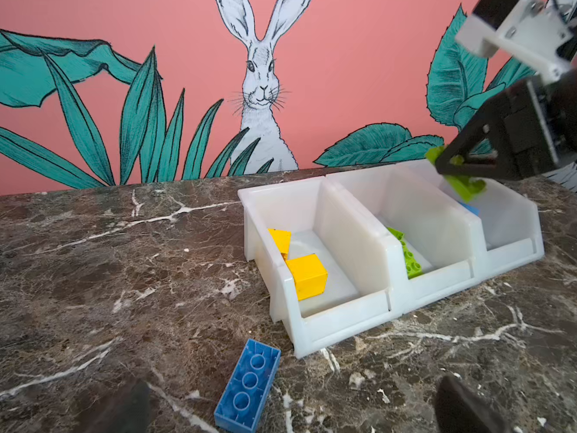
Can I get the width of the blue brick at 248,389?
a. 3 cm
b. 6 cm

a

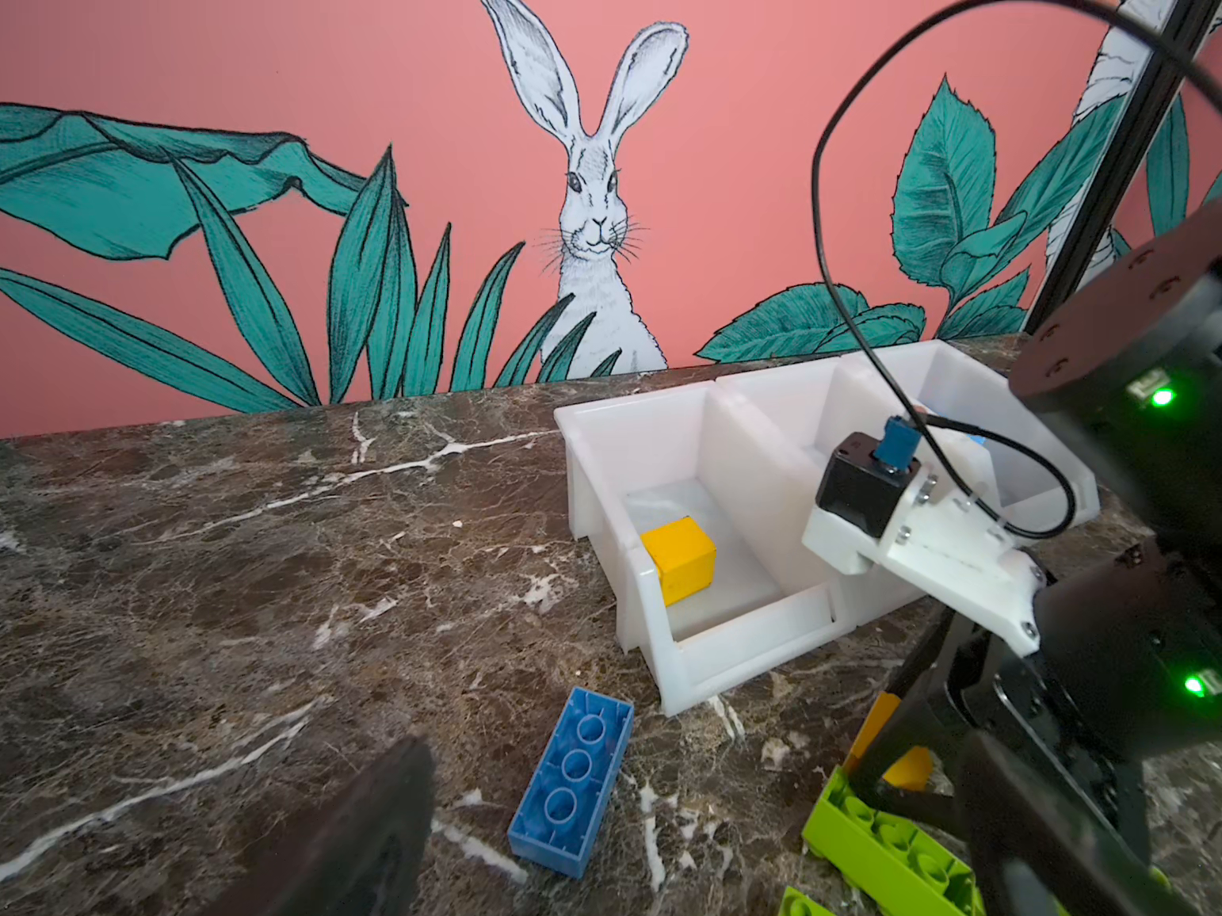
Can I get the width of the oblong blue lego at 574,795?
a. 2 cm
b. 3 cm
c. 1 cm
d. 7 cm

b

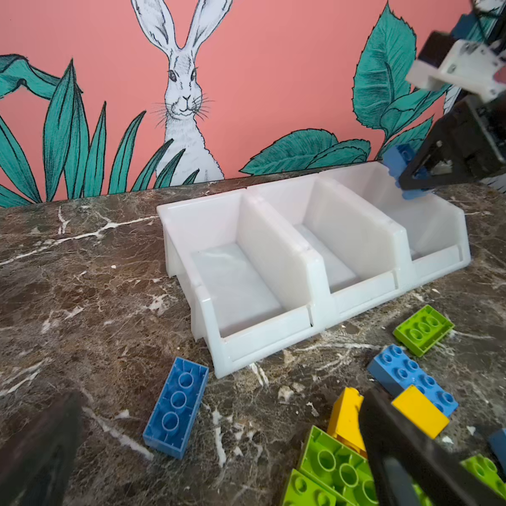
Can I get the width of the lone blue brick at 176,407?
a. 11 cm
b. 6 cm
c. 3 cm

c

